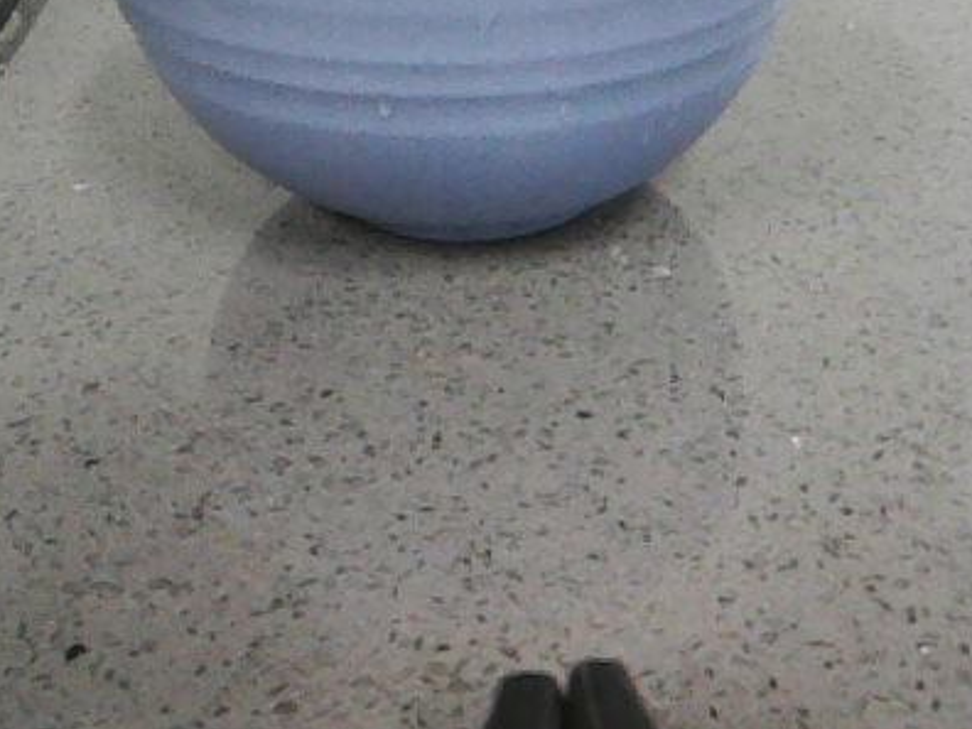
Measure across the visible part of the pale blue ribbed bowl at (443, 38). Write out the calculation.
True size ≈ 11.7 cm
Opposite edges: (146, 54), (759, 54)
Apparent size = 759 - 146 = 613 px
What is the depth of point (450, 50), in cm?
19.6
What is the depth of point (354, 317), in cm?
23.7
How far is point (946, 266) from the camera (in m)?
0.254
